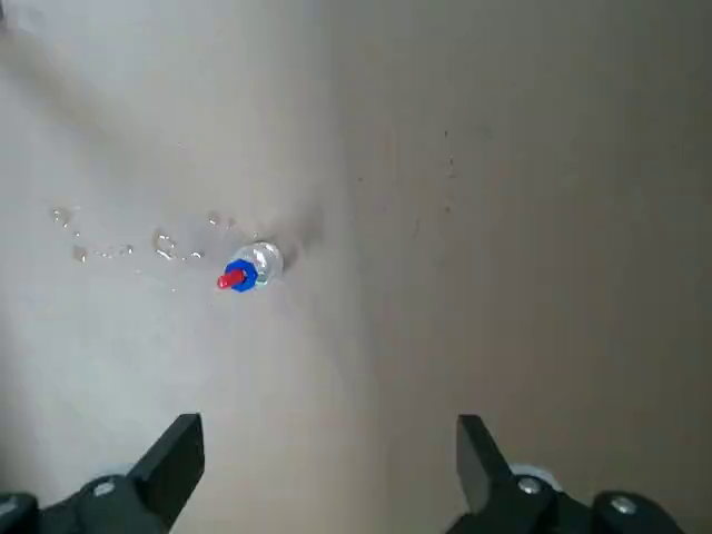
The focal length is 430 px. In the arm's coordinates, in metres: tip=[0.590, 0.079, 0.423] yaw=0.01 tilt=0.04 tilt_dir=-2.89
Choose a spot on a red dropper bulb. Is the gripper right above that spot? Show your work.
Red dropper bulb: pixel (230, 278)
Where the gripper would land: (364, 270)
Gap right in the picture ≈ -0.140 m
Gap up in the picture ≈ 0.006 m
Picture right, in the arm's axes = (cos(yaw), sin(yaw)) = (cos(0.01), sin(0.01)) = (1.000, 0.010)
Picture up, in the arm's axes = (-sin(yaw), cos(yaw)) = (-0.010, 1.000)
Move = gap right × picture right + gap up × picture up = -0.140 × (1.000, 0.010) + 0.006 × (-0.010, 1.000) = (-0.140, 0.005) m
Target = tip + move = (0.590, 0.079) + (-0.140, 0.005) = (0.450, 0.084) m
Length of the move = √((-0.140)² + 0.005²) = 0.140 m
Lined up (within 0.02 m)? 0.140 ≥ 0.02, so no
